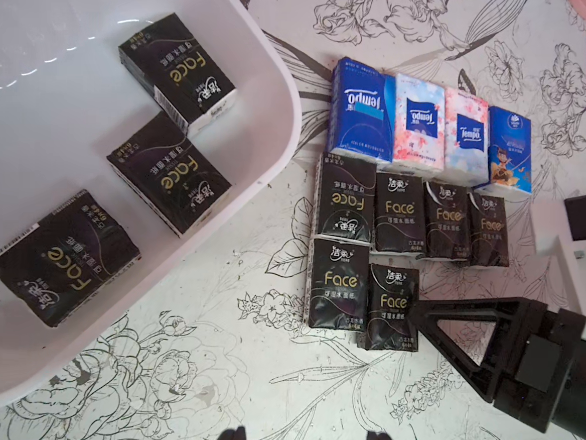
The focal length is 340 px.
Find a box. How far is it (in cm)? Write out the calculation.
Position in the image: (174, 69)
Edges: (151, 95), (205, 50)
Size in pixels = √((205 - 151)² + (95 - 50)²) = 70 px
True size ≈ 4.6 cm
Depth = focal length · true size / size in pixels = 340 · 4.6 / 70 = 22.3 cm
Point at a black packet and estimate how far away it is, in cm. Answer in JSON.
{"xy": [74, 250], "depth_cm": 19.4}
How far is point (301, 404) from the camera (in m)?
0.257
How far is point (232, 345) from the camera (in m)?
0.244
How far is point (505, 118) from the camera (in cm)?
32.0
